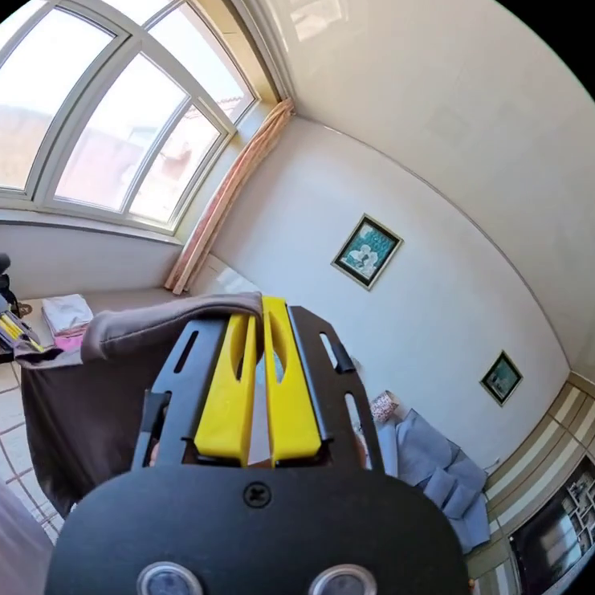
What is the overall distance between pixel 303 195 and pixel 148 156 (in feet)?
5.436

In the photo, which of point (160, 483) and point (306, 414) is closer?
point (160, 483)

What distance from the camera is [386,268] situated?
2402 mm

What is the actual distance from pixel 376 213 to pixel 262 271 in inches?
56.89

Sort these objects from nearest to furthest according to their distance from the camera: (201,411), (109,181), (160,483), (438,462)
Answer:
(160,483), (201,411), (109,181), (438,462)

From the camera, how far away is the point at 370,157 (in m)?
2.375

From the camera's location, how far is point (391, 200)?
2.371 meters

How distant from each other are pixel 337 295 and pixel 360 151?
1.760 meters

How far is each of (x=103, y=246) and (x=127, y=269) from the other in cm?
39.3

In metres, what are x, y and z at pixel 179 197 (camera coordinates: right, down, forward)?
(-1.291, -1.185, 2.213)

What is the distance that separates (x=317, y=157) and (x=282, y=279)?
153.0 cm

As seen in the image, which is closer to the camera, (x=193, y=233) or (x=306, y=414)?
(x=306, y=414)

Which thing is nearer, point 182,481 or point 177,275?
point 182,481

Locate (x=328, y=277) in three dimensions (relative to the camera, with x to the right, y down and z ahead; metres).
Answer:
(0.345, -0.222, 2.479)

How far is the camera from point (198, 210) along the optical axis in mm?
2342

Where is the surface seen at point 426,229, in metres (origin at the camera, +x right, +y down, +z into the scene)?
(1.483, -0.796, 2.332)

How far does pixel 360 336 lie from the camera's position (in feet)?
8.024

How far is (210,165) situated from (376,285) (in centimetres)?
231.0

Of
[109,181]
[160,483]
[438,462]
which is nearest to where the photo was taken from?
[160,483]

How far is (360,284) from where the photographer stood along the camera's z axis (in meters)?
2.439

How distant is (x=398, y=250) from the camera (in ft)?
7.807

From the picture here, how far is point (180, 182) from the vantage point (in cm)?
209.7

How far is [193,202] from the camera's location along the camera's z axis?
2.351 meters
